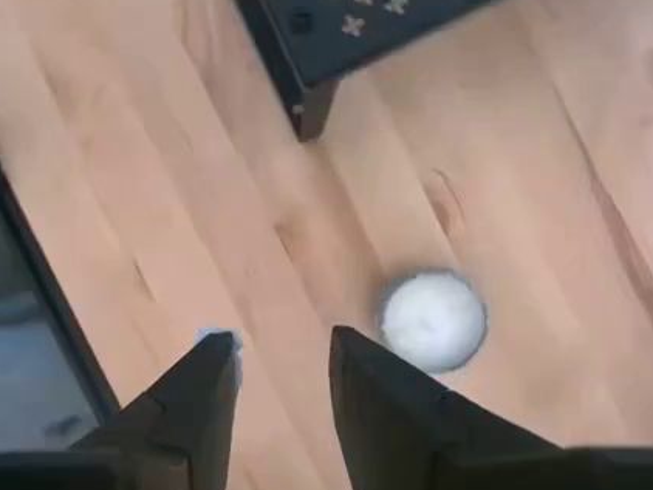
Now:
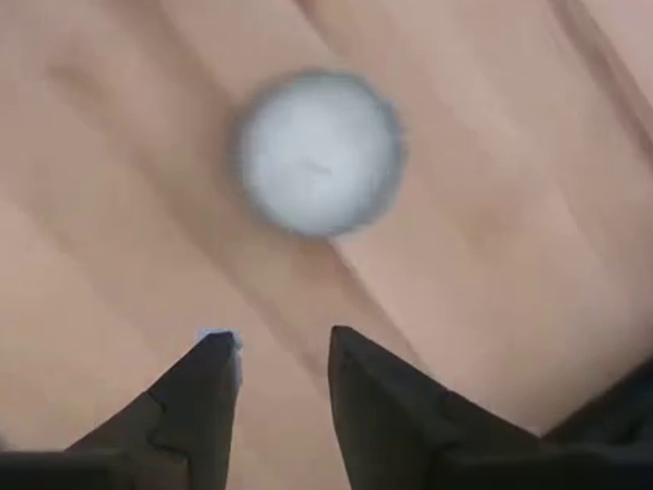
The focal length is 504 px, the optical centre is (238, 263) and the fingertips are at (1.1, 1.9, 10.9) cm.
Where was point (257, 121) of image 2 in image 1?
[398, 293]
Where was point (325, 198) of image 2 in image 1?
[429, 348]
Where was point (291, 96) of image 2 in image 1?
[422, 280]
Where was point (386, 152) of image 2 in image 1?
[476, 329]
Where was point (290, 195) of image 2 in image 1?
[406, 340]
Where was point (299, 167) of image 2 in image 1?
[416, 324]
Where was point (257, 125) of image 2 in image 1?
[397, 296]
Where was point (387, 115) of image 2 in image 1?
[482, 307]
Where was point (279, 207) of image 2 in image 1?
[397, 346]
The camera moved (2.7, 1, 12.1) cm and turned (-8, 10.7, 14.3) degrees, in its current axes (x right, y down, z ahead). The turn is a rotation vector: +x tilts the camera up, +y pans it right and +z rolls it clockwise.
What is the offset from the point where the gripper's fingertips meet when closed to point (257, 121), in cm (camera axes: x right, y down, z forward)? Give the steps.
Same point in image 1: (398, 293)
Lens distortion: small
Without the rotation = (398, 293) rotated by (8, -10.7, -14.3) degrees = (294, 196)
Shift in y = 196 - 121 = 75 px
Pixels from centre = 196 - 263 = -67 px
Depth = (focal length * move down - pixels from centre * move ahead) / shift = (504 * 1 - (-67) * 12.1) / 75 = (504 - (-810.7)) / 75 = 1314.7 / 75 = 17.5 cm
Right of the camera = (x - centre x) * depth / focal length = (257 - 238) * 17.5 / 504 = 0.7 cm
Down from the camera = (y - centre y) * depth / focal length = (121 - 263) * 17.5 / 504 = -4.9 cm
From the fingertips = (right, down, depth) - fingertips = (0.7, -4.9, 17.5) - (1.1, 1.9, 10.9) = (-0.4, -6.8, 6.6) cm
Between the fingers? no
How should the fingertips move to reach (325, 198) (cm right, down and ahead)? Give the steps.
Same point in image 1: (429, 348)
Lens distortion: small
Without the rotation = (429, 348) rotated by (8, -10.7, -14.3) degrees = (333, 239)
Shift in y = 239 - 198 = 41 px
Pixels from centre = 239 - 263 = -24 px
Depth = (focal length * move down - pixels from centre * move ahead) / shift = (504 * 1 - (-24) * 12.1) / 41 = (504 - (-290.4)) / 41 = 794.4 / 41 = 19.4 cm
Right of the camera = (x - centre x) * depth / focal length = (325 - 238) * 19.4 / 504 = 3.3 cm
Down from the camera = (y - centre y) * depth / focal length = (198 - 263) * 19.4 / 504 = -2.5 cm
From the fingertips = (right, down, depth) - fingertips = (3.3, -2.5, 19.4) - (1.1, 1.9, 10.9) = (2.2, -4.4, 8.5) cm
Between the fingers? no
